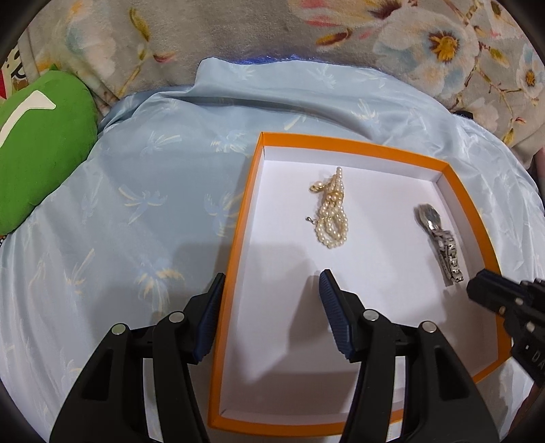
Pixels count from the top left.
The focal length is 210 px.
camera range to the point at column 178, row 184	17 centimetres.
the point at column 386, row 106 depth estimate	21 centimetres.
spatial distance the point at column 378, row 118 to the point at column 158, row 85	34 centimetres.
the point at column 107, row 325 depth value	10 centimetres.
point-to-point distance the point at column 107, row 325–the point at column 178, row 184	13 centimetres.
the point at column 378, row 118 depth estimate	21 centimetres.
